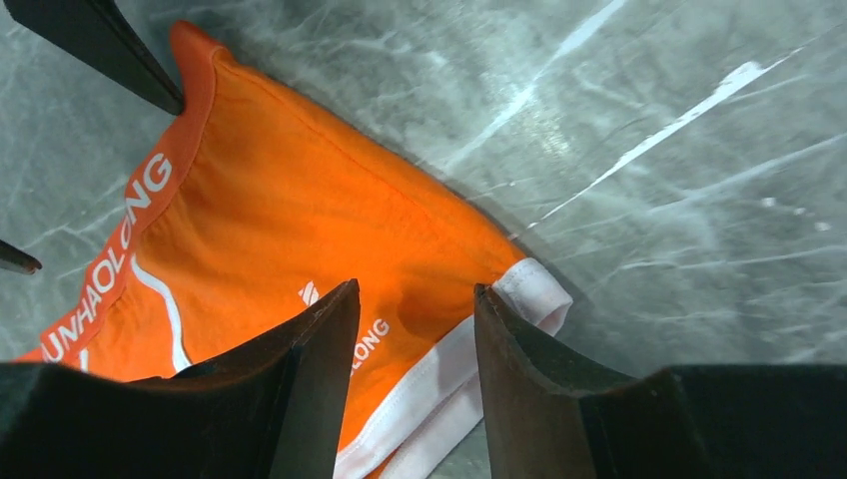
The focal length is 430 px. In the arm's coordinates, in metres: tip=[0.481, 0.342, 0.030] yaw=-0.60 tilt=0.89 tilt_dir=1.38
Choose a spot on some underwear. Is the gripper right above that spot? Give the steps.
Underwear: pixel (278, 209)
Going straight down, the gripper lands at: (425, 287)
Error right in the picture: about -0.068 m
Error up in the picture: about 0.029 m
Picture right, in the arm's axes = (cos(yaw), sin(yaw)) = (cos(-0.60), sin(-0.60)) = (0.825, -0.565)
Picture up, in the arm's axes = (-sin(yaw), cos(yaw)) = (0.565, 0.825)
Move = error right * picture right + error up * picture up = -0.068 * (0.825, -0.565) + 0.029 * (0.565, 0.825) = (-0.040, 0.062) m
New position = tip + move = (0.481, 0.342) + (-0.040, 0.062) = (0.441, 0.404) m
Length of the move = sqrt((-0.040)^2 + 0.062^2) = 0.074 m
Lined up (within 0.02 m)? 0.074 >= 0.02, so no
